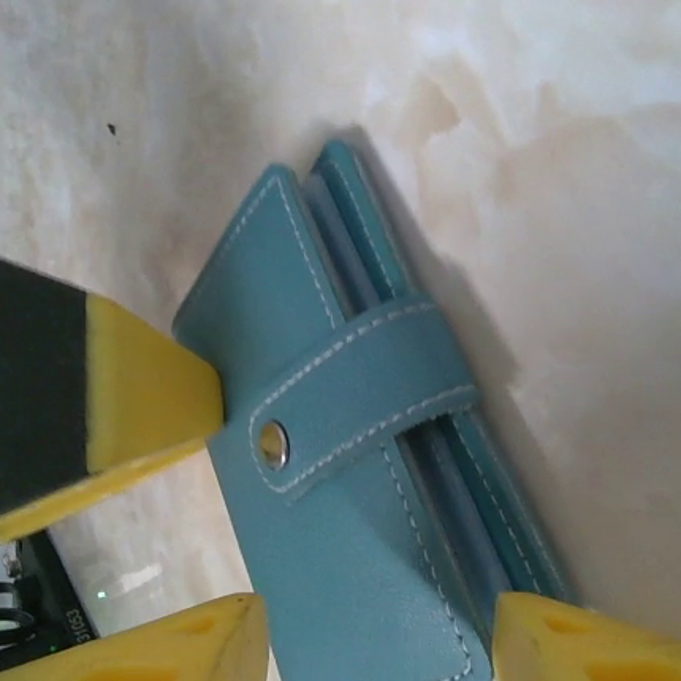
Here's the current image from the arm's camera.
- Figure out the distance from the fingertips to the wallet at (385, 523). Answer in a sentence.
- I'd put it at 0.8 inches.
